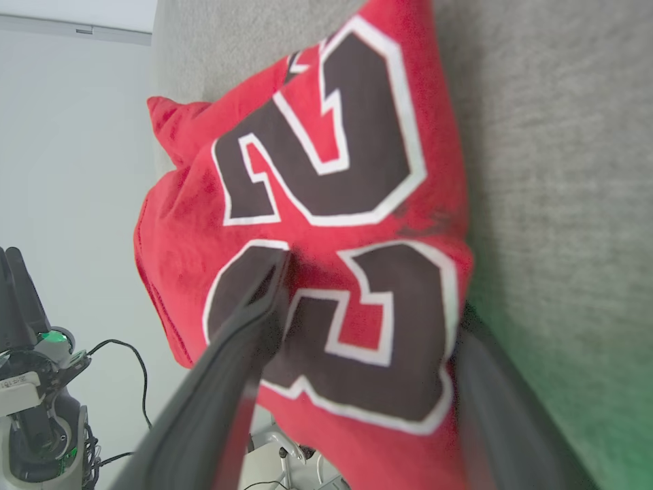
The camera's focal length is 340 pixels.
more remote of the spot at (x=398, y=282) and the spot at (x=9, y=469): The spot at (x=9, y=469).
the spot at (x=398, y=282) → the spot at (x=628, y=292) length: 4.1 centimeters.
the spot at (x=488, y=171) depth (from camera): 6.3 centimeters.
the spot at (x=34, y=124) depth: 78.2 centimeters.
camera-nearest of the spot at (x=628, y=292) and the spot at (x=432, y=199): The spot at (x=628, y=292).
